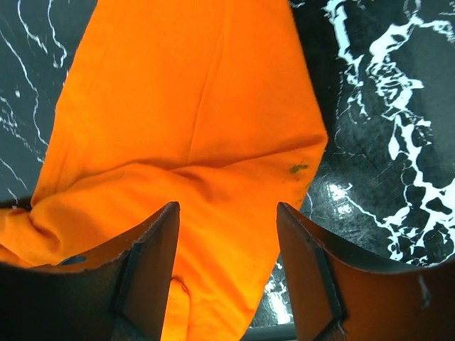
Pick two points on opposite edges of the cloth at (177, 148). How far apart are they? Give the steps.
True size ≈ 21.4 cm
Edges: (60, 94), (300, 205)
Size in pixels = sqrt((300 - 60)^2 + (205 - 94)^2) = 264 px
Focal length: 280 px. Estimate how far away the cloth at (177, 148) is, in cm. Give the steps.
Depth = focal length * true size / size in pixels = 280 * 21.4 / 264 = 22.7 cm
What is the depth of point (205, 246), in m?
0.233
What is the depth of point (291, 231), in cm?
11.7
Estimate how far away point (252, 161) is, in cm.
20.1
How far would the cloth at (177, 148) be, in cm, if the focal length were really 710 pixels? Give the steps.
Depth = focal length * true size / size in pixels = 710 * 21.4 / 264 = 57.6 cm
